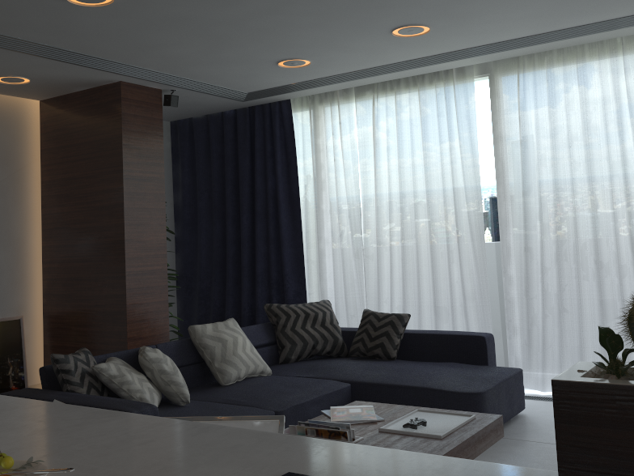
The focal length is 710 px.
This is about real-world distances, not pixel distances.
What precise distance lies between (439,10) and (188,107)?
10.5ft

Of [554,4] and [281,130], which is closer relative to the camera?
[554,4]

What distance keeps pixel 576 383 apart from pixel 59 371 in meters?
3.09

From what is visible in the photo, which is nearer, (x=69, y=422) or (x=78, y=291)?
(x=69, y=422)

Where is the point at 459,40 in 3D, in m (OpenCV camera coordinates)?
(0.99, -1.37, 4.92)

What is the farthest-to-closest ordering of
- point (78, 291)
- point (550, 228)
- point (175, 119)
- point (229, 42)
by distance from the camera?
point (175, 119) → point (78, 291) → point (550, 228) → point (229, 42)

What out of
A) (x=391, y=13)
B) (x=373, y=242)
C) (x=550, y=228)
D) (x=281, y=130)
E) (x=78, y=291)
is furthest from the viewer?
(x=281, y=130)

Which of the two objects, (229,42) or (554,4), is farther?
(229,42)

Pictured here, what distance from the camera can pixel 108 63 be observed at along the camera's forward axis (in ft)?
16.5

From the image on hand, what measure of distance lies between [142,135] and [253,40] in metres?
1.56

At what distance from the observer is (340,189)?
6439 mm

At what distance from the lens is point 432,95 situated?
19.7 feet

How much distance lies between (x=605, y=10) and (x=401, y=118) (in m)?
2.02

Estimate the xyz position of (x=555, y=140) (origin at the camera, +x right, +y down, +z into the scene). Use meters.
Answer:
(1.77, -0.73, 5.34)

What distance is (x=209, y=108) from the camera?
22.4ft

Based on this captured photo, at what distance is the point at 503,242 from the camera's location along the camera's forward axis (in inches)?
226

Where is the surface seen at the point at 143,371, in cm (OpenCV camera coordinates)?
(-105, 80, 436)

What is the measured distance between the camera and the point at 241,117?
6.95 m

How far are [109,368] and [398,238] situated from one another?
10.1 ft

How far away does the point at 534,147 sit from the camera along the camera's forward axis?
5501 mm

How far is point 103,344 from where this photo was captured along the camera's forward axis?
5689 mm

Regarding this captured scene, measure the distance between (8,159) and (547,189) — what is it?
174 inches

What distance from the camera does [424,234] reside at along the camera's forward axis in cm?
606
